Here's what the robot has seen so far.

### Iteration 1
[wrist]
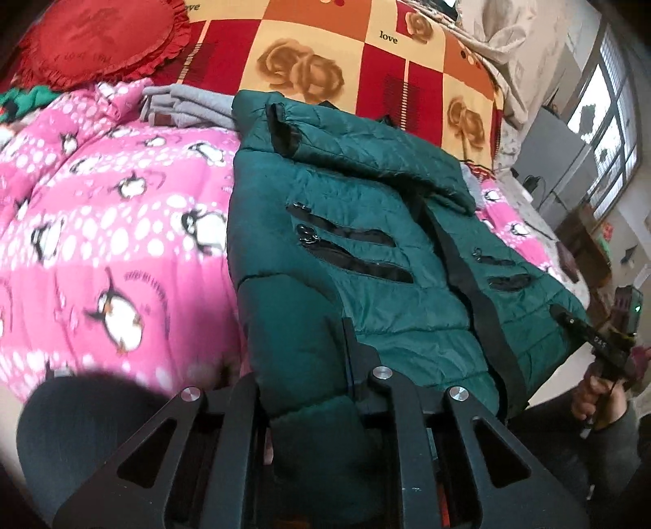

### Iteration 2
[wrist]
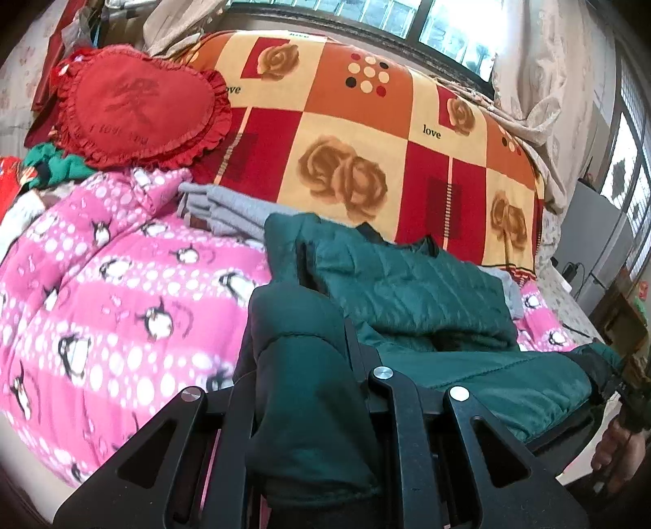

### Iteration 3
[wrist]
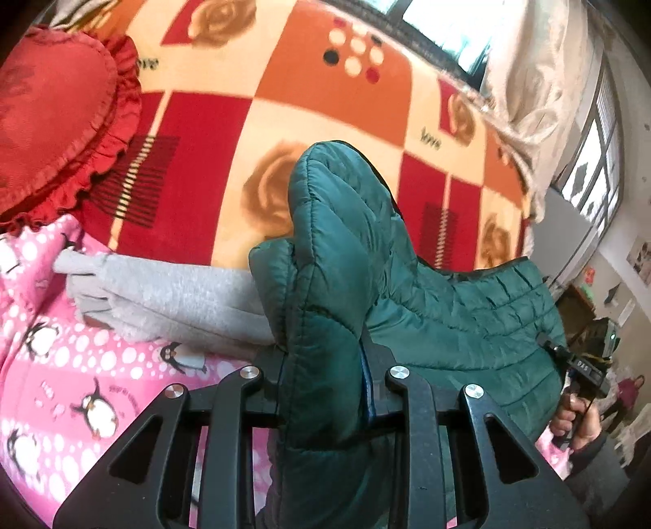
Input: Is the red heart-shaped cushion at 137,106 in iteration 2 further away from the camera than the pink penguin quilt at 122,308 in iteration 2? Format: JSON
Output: {"result": true}
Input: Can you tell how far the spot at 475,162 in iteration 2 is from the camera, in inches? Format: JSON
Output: {"result_in": 22.3}
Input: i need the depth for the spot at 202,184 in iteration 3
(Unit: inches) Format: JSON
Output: {"result_in": 11.1}
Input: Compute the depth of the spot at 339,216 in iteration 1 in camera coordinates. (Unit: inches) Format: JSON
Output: {"result_in": 8.5}
